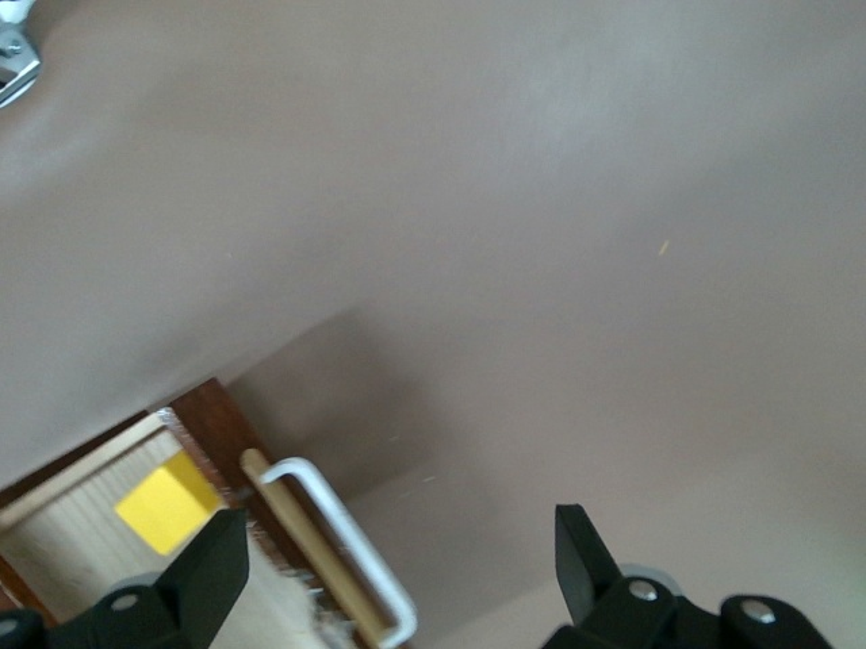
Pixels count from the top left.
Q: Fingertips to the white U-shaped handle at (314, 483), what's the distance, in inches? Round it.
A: Something like 9 inches.
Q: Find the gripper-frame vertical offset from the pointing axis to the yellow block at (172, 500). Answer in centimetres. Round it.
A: Go 8 centimetres down.
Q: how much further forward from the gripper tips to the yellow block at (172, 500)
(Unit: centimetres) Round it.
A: Close to 19 centimetres.
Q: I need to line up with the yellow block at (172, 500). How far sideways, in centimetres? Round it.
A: Just about 17 centimetres to the left.
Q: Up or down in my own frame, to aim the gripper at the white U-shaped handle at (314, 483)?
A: It's down in the gripper's frame.
